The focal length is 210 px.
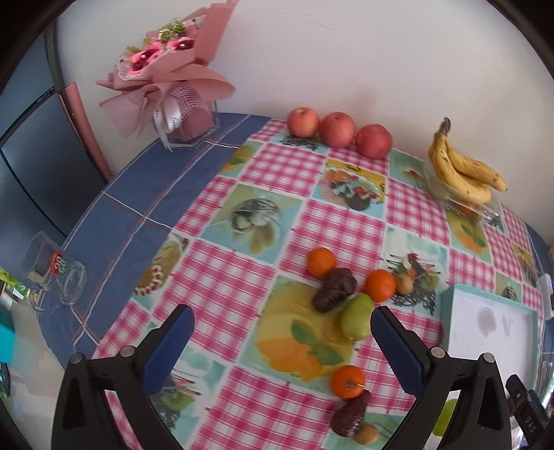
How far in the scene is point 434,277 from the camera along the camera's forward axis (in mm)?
245

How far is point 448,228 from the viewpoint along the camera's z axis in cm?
28.1

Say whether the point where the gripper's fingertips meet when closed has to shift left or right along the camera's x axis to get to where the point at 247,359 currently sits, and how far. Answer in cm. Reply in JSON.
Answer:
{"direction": "left", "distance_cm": 3.5}

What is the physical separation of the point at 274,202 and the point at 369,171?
0.644ft

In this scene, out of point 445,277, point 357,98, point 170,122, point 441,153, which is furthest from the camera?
point 357,98

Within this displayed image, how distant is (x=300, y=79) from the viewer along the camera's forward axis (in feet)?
1.240

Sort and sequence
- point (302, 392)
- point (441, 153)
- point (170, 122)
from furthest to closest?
point (170, 122) > point (441, 153) > point (302, 392)

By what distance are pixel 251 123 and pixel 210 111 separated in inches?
4.20

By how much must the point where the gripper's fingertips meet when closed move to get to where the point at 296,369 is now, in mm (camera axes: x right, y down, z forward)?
(18, 98, 66)

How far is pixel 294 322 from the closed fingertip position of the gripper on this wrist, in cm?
10.9

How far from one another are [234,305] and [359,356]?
0.155 metres

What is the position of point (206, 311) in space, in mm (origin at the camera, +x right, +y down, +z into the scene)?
(-86, 79, 231)

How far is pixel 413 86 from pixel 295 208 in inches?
14.63

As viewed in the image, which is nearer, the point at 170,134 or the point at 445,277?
the point at 445,277

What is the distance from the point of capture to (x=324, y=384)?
7.32 inches

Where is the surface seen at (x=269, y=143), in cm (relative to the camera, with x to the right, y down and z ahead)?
(-2.2, -20.5, 39.9)

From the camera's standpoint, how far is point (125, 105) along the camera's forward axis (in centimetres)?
25.4

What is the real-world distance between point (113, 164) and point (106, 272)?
4.146 feet

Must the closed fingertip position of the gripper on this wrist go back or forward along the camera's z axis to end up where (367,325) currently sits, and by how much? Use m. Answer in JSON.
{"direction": "forward", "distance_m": 0.059}

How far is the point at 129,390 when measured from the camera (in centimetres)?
4.2

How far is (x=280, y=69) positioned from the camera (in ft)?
1.212

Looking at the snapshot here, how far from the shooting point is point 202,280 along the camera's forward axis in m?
0.251

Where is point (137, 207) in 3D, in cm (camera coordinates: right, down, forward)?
(-26.3, -6.7, 32.3)

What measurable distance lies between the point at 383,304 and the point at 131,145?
1238 millimetres

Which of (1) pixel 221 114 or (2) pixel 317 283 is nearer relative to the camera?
(2) pixel 317 283

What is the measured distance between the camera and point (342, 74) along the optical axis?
1.088 ft

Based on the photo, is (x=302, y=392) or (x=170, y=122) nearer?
(x=302, y=392)
